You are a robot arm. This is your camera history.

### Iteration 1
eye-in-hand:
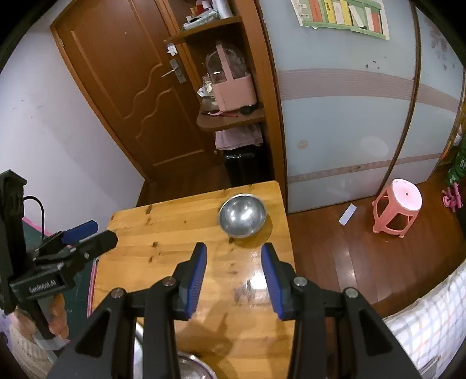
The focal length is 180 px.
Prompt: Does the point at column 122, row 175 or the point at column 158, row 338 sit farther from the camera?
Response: The point at column 122, row 175

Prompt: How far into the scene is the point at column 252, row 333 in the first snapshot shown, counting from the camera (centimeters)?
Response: Approx. 29.4 cm


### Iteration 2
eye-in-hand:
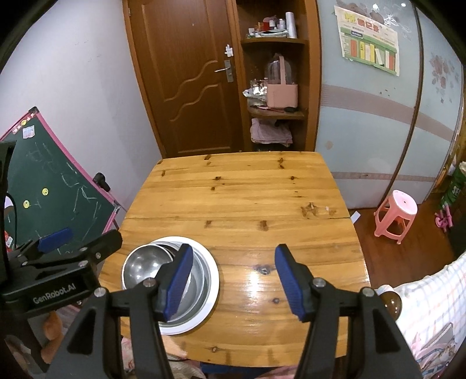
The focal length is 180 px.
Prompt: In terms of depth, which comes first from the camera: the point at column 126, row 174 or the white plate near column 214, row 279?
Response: The white plate near column 214, row 279

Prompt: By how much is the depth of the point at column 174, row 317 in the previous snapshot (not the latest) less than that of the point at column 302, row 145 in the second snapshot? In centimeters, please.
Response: 86.2 cm

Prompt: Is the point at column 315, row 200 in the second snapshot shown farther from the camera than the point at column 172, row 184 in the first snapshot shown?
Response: No

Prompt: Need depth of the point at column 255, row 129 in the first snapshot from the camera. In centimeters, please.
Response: Approx. 99.4 cm

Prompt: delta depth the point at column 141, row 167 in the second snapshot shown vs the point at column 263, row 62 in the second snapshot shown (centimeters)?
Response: Approx. 35.8 cm

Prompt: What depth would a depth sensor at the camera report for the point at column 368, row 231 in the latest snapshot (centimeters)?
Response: Approx. 105.7 cm

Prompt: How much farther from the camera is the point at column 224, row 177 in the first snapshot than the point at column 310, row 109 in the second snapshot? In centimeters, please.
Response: 81.8 cm

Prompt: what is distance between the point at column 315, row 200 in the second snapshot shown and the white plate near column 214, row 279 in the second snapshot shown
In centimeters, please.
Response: Approx. 33.5 cm

